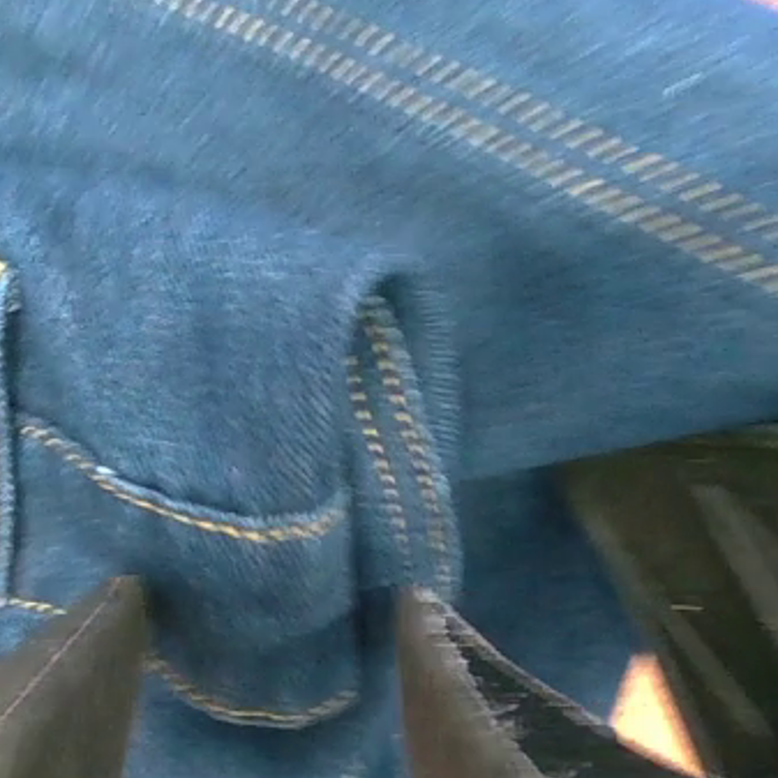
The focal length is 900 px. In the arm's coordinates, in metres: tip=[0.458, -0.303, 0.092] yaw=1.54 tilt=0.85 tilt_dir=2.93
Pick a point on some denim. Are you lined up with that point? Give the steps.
Denim: pixel (213, 245)
Where the gripper would land if lowered straight down: (267, 603)
Error right in the image ≈ -0.011 m
Error up in the image ≈ 0.055 m
Image right, in the arm's axes = (cos(yaw), sin(yaw)) = (cos(1.54), sin(1.54)) = (0.031, 1.000)
Image up, in the arm's axes = (-sin(yaw), cos(yaw)) = (-1.000, 0.031)
Move = error right · image right + error up · image up = -0.011 · (0.031, 1.000) + 0.055 · (-1.000, 0.031) = (-0.055, -0.009) m
Target = tip + move = (0.458, -0.303) + (-0.055, -0.009) = (0.403, -0.312) m
Length of the move = √((-0.055)² + (-0.009)²) = 0.056 m
Lined up (within 0.02 m)? 0.056 ≥ 0.02, so no
